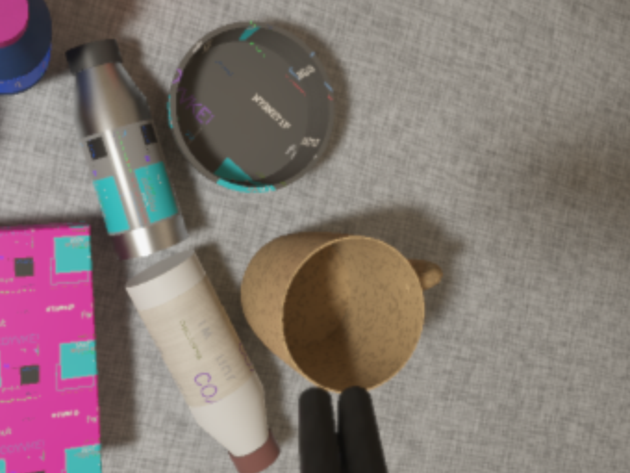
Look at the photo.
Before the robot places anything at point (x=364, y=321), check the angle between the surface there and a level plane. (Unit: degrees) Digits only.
86
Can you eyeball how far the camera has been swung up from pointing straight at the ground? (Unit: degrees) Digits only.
22
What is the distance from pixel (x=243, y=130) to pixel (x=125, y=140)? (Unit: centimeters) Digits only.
9
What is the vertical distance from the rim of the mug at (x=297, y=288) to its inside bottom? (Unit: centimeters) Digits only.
9
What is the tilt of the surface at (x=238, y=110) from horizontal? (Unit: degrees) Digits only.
0
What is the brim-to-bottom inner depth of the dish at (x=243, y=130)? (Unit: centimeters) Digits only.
3
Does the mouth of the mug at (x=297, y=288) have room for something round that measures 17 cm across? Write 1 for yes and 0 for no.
0
